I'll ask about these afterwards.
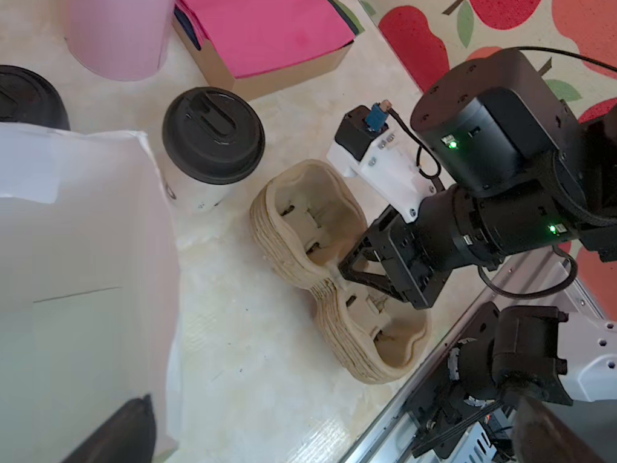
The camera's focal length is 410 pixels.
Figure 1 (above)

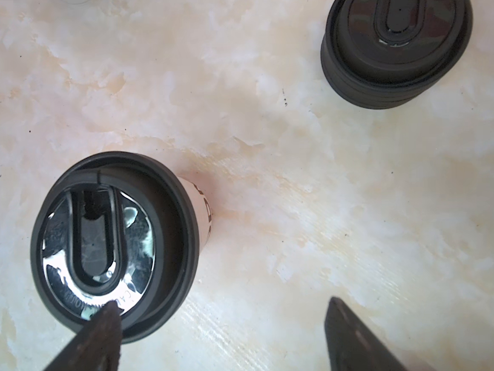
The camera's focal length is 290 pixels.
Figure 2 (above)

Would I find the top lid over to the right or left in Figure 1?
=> left
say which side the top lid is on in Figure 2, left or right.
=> right
